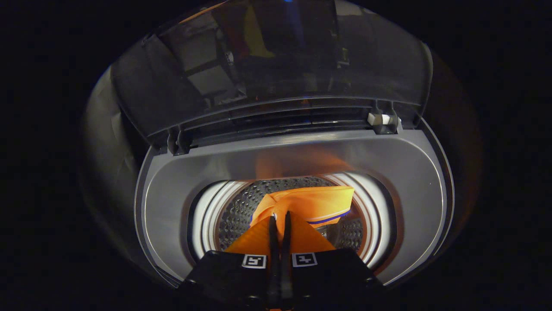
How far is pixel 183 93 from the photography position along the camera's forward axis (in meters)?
0.094

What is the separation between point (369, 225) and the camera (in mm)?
142

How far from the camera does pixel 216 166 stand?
0.146m

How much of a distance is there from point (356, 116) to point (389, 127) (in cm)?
3.8

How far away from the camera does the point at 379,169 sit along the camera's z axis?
0.136 meters

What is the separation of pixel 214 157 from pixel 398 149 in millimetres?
190

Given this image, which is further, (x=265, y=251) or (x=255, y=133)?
(x=255, y=133)

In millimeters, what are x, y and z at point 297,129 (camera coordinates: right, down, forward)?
(16, -33, 126)

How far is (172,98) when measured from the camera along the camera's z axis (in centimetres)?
9.4

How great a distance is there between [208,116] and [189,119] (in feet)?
0.080

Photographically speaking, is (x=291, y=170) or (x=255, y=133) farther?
(x=291, y=170)

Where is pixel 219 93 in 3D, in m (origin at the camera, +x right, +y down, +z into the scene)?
(-0.052, -0.067, 0.101)

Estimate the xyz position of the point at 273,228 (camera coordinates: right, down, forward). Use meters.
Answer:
(-0.006, 0.067, 0.111)

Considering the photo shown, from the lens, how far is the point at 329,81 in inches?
3.63

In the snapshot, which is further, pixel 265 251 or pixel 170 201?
pixel 170 201

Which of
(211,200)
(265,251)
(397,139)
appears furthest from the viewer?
(211,200)

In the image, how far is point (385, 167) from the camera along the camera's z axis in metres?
0.129

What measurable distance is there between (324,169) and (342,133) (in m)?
0.050

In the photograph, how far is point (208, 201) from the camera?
188 mm

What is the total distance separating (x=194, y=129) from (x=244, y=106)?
6.8 centimetres

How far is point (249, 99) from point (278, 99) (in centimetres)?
2.5

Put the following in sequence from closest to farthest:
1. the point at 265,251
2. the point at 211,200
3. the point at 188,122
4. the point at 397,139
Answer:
the point at 265,251 → the point at 397,139 → the point at 188,122 → the point at 211,200

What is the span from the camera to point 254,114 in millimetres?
123
